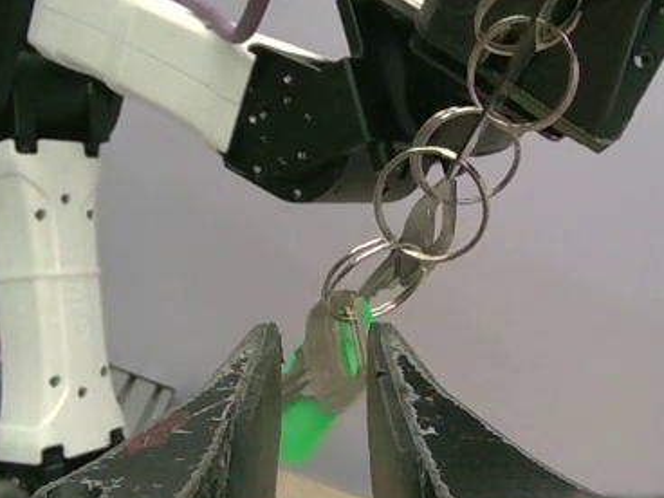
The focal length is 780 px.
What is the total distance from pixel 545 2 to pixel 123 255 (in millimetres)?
641

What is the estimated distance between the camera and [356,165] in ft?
1.041

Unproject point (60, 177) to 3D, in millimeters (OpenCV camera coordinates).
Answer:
(-164, -43, 473)

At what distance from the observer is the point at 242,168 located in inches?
13.70

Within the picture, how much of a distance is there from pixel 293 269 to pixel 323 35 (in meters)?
0.230

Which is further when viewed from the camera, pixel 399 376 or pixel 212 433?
pixel 399 376

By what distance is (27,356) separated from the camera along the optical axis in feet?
1.546

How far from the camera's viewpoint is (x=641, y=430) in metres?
0.826

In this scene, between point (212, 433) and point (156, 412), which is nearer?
point (212, 433)

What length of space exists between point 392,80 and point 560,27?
0.359ft

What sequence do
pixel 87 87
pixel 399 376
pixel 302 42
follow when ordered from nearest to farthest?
pixel 399 376 → pixel 87 87 → pixel 302 42

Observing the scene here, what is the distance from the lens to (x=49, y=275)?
0.471m

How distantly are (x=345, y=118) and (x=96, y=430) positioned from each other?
0.927 ft

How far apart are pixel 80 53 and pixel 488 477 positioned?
15.57 inches

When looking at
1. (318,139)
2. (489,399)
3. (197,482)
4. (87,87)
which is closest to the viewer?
(197,482)

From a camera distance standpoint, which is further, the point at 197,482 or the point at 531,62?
the point at 531,62

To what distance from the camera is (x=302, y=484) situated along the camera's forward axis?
78.6 cm

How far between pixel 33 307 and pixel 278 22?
13.67 inches

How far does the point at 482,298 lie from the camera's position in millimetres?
779

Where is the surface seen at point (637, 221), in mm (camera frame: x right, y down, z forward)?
(294, -27, 743)

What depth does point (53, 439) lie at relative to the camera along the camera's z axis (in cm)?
46.5

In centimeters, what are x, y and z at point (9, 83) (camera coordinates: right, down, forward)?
(-18.4, -9.5, 44.7)

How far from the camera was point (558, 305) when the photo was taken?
778 mm
